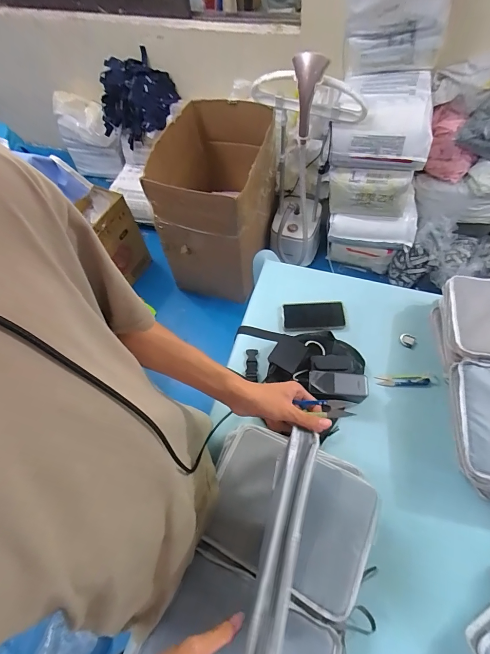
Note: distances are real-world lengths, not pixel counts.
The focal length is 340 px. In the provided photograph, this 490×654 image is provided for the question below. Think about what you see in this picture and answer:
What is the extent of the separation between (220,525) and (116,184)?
2.063 metres

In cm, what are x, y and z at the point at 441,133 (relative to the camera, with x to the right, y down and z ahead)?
(83.8, -82.6, 143.7)

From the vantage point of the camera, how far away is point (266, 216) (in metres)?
1.575

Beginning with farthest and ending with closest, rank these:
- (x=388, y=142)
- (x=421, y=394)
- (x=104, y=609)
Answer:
1. (x=388, y=142)
2. (x=421, y=394)
3. (x=104, y=609)

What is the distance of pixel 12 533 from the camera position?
0.250 metres

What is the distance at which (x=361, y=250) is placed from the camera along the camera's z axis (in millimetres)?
1738

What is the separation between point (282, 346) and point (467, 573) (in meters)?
0.555

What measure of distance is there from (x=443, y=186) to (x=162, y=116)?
57.02 inches

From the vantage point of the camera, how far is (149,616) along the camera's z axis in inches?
20.36

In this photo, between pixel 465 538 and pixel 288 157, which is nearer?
pixel 465 538

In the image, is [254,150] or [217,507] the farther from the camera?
[254,150]

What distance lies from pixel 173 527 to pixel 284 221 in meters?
1.426

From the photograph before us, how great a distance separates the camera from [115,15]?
1.616m

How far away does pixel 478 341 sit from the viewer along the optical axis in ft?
2.326

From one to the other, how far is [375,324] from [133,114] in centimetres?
169.2

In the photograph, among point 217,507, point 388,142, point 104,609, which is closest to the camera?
point 104,609

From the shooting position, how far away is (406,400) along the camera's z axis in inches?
30.75

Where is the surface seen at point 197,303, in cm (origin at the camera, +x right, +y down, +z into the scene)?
(-25.4, -12.2, 178.0)

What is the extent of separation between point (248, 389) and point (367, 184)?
126.3 cm

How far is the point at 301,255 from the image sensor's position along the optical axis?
5.698 feet

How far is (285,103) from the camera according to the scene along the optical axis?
1.239 metres

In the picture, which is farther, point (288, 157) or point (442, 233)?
point (288, 157)

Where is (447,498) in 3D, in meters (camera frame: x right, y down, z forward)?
(0.415, 0.350, 0.689)
